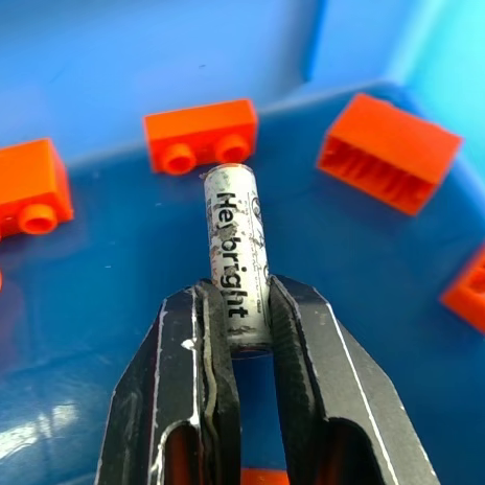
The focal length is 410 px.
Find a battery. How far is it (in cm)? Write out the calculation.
Pixel: (236, 256)
Opposite edges: (211, 259), (266, 254)
Span in pixels = sqrt((266 - 211)**2 + (259 - 254)**2) = 55 px
Real span ~ 1.3 cm
Distance from the camera = focal length * real span / span in pixels = 410 * 1.3 / 55 = 9.7 cm
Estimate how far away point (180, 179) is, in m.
0.124
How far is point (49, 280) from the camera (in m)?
0.110
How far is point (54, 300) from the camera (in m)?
0.107
